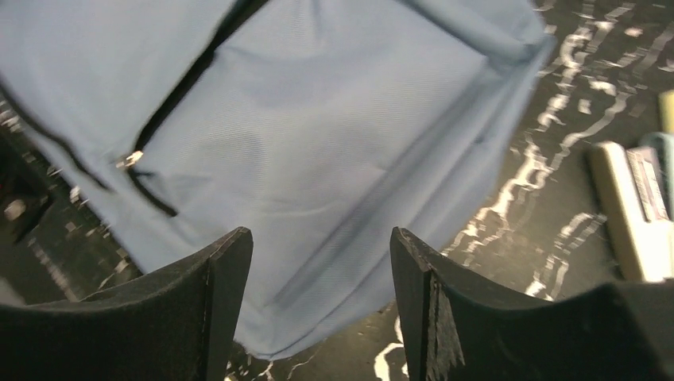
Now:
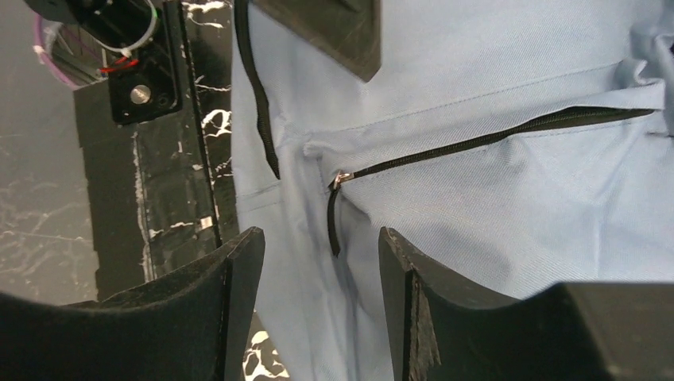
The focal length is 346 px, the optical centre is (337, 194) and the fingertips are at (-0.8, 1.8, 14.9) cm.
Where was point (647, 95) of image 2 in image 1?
out of view
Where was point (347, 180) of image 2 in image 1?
[138, 159]
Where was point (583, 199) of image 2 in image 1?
[306, 53]
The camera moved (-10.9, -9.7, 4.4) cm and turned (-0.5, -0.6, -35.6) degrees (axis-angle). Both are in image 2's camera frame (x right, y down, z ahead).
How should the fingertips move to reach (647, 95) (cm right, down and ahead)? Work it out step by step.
Match in image 1: out of view, so can't triangulate
Depth by eye ≈ 20.7 cm
Right of the camera ≈ 18.8 cm
Down from the camera ≈ -6.0 cm
From the fingertips = (right, down, depth) - fingertips = (18.8, -6.0, 20.7) - (-0.8, 1.8, 14.9) = (19.6, -7.8, 5.8) cm
If I closed now, would that point be between the fingertips? no
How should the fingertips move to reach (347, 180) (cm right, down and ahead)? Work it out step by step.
Match in image 1: (138, 159)
Lens distortion: small
Corrected for the turn = (138, 159) rotated by (0.5, 0.6, 35.6) degrees = (200, 48)
Parallax in x = 200 - 347 = -147 px
Pixels from centre = 200 - 337 = -137 px
Depth = (focal length * move right - pixels from centre * move ahead) / parallax = (346 * (-10.9) - (-137) * 4.4) / (-147) = (-3771.4 - (-602.8)) / (-147) = -3168.6 / (-147) = 21.6 cm
Right of the camera = (x - centre x) * depth / focal length = (347 - 337) * 21.6 / 346 = 0.6 cm
Down from the camera = (y - centre y) * depth / focal length = (180 - 194) * 21.6 / 346 = -0.9 cm
From the fingertips = (right, down, depth) - fingertips = (0.6, -0.9, 21.6) - (-0.8, 1.8, 14.9) = (1.4, -2.7, 6.7) cm
If I closed now, would that point be between the fingertips? no
